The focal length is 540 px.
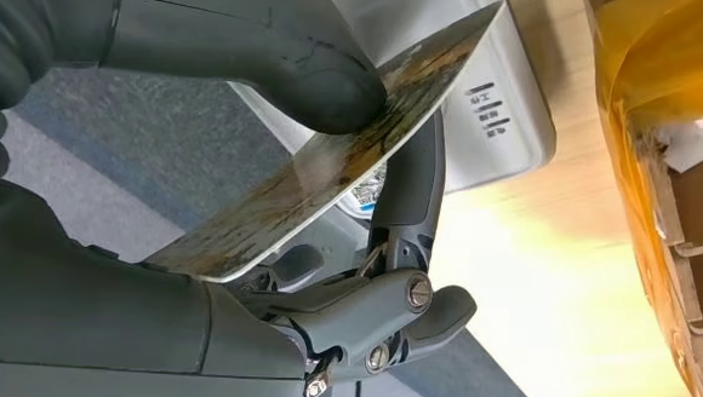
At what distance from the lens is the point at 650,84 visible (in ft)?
0.41

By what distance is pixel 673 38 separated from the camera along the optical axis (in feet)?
0.41

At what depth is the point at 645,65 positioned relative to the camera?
0.13 meters

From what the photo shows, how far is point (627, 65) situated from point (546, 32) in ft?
0.14

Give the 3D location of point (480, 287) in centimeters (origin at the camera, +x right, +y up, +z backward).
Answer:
(7.3, -5.0, -30.6)

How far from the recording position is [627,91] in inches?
5.02

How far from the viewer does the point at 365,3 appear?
14.7 cm

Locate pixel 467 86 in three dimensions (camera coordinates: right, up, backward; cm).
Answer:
(3.3, 3.2, -15.1)

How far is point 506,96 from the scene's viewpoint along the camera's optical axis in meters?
0.15

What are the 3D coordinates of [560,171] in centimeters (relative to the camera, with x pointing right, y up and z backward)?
(8.6, 1.1, -22.1)

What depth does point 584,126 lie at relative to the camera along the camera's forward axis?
7.85 inches

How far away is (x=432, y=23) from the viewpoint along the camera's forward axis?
147 millimetres

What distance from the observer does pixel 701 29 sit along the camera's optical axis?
0.12m
